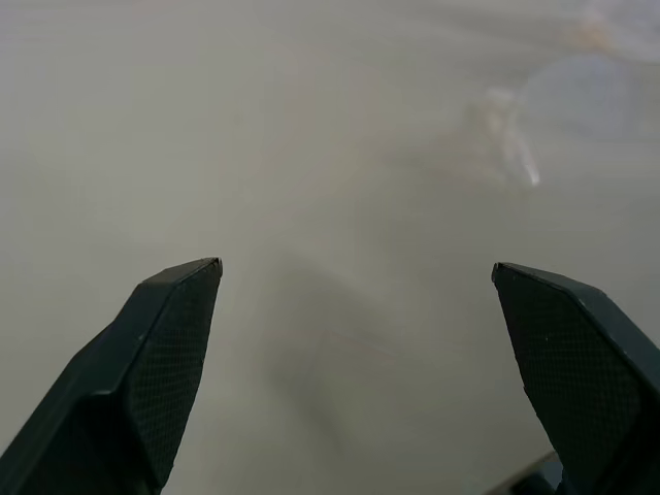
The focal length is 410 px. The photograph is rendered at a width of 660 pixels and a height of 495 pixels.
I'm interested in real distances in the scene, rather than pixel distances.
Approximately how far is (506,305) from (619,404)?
36 mm

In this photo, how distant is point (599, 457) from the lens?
2.46 inches

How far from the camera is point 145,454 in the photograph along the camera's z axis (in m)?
0.061

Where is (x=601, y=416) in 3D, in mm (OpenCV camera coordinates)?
(43, 26, 62)

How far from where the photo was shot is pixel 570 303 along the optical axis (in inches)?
2.73

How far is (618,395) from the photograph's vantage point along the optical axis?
0.060m

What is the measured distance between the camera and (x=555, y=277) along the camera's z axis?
81 mm

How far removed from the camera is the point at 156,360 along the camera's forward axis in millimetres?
63

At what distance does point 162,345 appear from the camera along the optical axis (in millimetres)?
65

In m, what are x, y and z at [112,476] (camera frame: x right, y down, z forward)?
(-0.032, 0.034, 0.059)

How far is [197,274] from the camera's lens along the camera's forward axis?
0.082 meters

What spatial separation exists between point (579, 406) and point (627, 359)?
0.013 meters

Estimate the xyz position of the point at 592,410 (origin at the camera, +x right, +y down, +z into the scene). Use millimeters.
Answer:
(42, 26, 64)

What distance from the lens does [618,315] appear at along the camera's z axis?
6.7cm

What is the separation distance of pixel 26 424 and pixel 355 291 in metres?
0.095

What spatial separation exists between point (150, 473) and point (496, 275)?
84mm
